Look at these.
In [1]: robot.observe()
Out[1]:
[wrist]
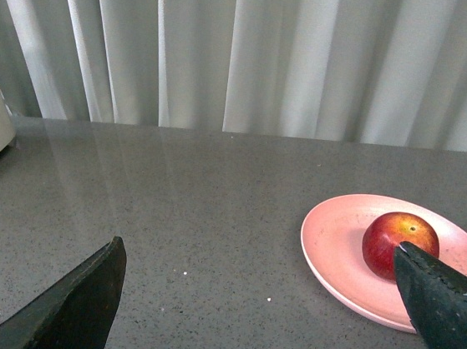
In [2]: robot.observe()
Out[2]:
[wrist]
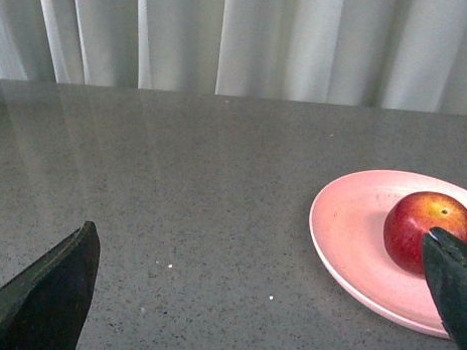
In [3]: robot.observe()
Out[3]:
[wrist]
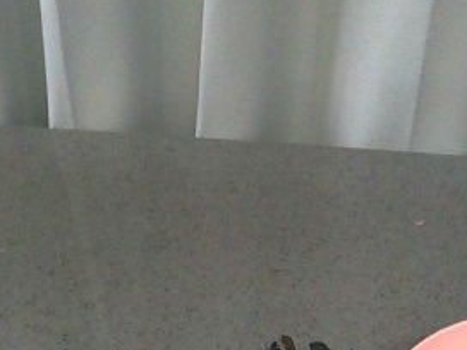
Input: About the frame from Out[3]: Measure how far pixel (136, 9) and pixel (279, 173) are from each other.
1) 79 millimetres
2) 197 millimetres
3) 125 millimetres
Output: 2
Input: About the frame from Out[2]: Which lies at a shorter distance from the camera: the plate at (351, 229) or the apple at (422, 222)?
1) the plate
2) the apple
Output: 2
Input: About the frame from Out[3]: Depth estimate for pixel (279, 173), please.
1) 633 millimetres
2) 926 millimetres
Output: 1
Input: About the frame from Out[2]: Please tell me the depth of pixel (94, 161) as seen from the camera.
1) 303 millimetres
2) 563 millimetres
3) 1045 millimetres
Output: 2
